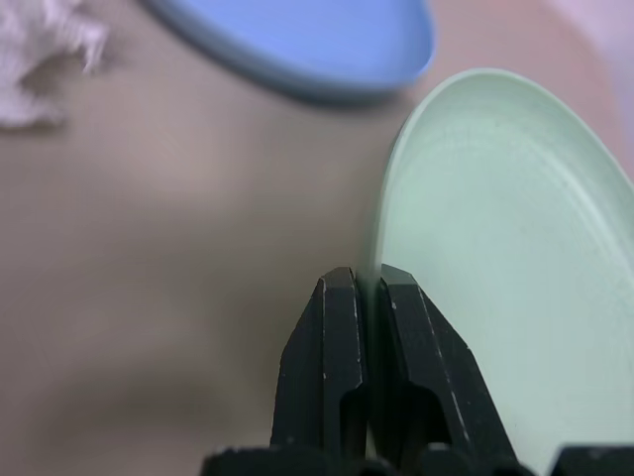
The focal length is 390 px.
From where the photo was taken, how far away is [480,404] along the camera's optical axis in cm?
6.1

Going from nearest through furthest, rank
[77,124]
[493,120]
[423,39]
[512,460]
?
[512,460], [77,124], [493,120], [423,39]

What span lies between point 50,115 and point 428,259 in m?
0.132

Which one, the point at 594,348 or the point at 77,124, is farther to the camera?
the point at 594,348

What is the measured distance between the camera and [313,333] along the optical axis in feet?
0.230

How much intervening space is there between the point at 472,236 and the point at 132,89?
139 millimetres

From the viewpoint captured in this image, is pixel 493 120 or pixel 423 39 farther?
pixel 423 39

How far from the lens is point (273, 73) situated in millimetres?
175

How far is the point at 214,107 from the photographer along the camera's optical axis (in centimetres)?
16.2

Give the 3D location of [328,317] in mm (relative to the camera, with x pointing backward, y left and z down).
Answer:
(-72, -3, 14)

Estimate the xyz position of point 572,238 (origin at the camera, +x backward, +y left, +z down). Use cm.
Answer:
(-19.0, -12.5, -0.1)

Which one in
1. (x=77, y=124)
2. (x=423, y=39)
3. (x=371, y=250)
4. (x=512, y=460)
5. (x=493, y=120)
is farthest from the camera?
(x=423, y=39)

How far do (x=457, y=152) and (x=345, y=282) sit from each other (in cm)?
10.2

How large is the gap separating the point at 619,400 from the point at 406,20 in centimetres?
23.7

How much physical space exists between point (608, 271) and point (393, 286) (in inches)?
7.06

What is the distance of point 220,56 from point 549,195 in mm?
166

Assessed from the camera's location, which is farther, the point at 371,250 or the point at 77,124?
the point at 77,124

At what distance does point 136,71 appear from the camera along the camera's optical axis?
150 mm

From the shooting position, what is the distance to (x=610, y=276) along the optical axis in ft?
0.650

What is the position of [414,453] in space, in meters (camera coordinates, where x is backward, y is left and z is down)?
(-0.067, -0.017, 0.036)

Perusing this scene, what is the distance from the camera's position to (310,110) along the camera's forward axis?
188 mm

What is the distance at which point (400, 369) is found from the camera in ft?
0.213

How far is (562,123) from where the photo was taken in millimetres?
186
